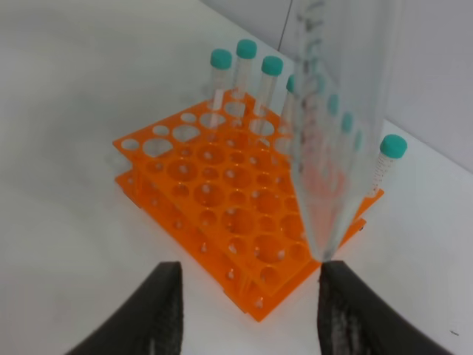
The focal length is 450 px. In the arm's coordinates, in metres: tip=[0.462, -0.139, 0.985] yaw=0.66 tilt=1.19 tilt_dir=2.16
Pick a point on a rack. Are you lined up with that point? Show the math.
Rack: pixel (222, 214)
Where the gripper would land if lowered vertically: below the image
Error right in the image ≈ 0.026 m
Error up in the image ≈ 0.190 m
Image right, in the arm's axes = (cos(yaw), sin(yaw)) = (cos(0.66), sin(0.66)) = (0.790, 0.613)
Image up, in the arm's axes = (-sin(yaw), cos(yaw)) = (-0.613, 0.790)
Move = error right * image right + error up * image up = 0.026 * (0.790, 0.613) + 0.190 * (-0.613, 0.790) = (-0.096, 0.166) m
Target = tip + move = (0.462, -0.139) + (-0.096, 0.166) = (0.366, 0.027) m
Length of the move = sqrt((-0.096)^2 + 0.166^2) = 0.192 m
Lined up (within 0.02 m)? 0.192 >= 0.02, so no
